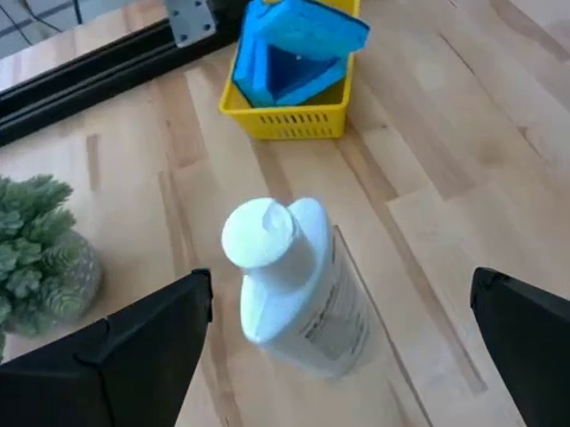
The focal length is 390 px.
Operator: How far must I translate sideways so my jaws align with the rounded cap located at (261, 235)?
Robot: 0.026 meters to the left.
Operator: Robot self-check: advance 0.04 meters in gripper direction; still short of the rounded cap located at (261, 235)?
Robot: No.
